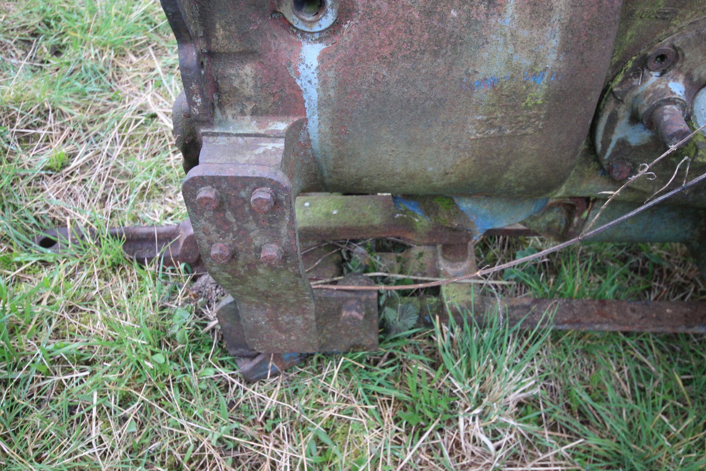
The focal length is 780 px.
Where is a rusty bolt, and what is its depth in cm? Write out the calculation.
Location: (670, 124)
Endpoints: (660, 106), (682, 145)
Size in pixels = sqrt((682 - 660)^2 + (145 - 106)^2) = 45 px
Physical size ≈ 4.8 cm
Depth = focal length * physical size / size in pixels = 780 * 4.8 / 45 = 83.2 cm
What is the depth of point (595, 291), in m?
1.290
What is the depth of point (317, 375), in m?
1.147
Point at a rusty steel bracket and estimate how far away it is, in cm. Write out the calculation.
Location: (255, 251)
Endpoints: (203, 152), (296, 351)
Size in pixels = sqrt((296 - 203)^2 + (351 - 152)^2) = 220 px
Physical size ≈ 24.7 cm
Depth = focal length * physical size / size in pixels = 780 * 24.7 / 220 = 87.6 cm
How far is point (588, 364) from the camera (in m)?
1.207
